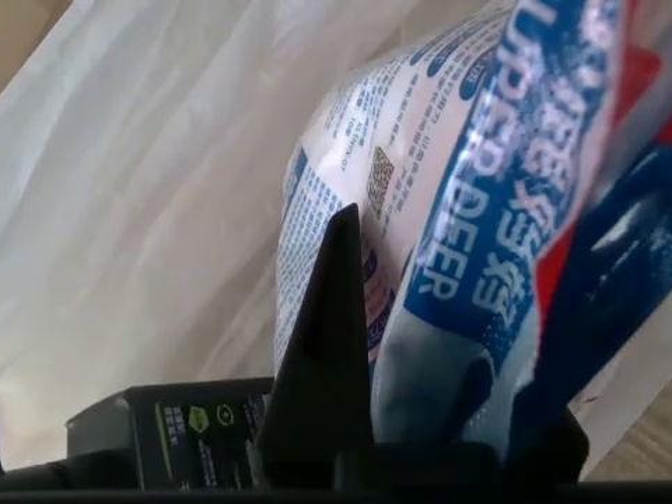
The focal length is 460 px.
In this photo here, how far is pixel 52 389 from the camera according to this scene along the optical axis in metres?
0.22

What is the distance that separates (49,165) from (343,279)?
0.11 metres

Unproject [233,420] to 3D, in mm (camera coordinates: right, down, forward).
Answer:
(-34, 56, 152)

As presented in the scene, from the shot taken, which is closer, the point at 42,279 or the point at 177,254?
the point at 42,279

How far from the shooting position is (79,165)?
14.7 centimetres

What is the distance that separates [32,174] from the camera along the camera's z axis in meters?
0.14

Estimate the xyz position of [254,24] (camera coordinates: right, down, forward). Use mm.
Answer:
(-29, -80, 161)

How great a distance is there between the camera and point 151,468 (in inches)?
5.08

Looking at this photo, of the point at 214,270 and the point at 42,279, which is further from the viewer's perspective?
the point at 214,270

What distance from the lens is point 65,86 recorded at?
0.449ft

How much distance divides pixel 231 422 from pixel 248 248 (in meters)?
0.10

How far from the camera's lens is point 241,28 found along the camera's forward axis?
0.522 feet

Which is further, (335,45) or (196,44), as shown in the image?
(335,45)

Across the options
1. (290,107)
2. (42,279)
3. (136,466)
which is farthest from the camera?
(290,107)

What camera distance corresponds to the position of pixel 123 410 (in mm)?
134

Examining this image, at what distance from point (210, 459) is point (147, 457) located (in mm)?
19

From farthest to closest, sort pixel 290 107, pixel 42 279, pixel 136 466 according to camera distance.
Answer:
1. pixel 290 107
2. pixel 42 279
3. pixel 136 466

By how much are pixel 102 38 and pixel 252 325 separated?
0.471 ft

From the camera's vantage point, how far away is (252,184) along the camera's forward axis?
0.676 ft

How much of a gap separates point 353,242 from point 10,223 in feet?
0.37

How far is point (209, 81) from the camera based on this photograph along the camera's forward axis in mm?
162

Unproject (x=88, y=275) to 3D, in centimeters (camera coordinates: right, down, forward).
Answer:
(-9.4, 0.9, 17.5)

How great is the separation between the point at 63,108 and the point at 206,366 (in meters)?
0.14
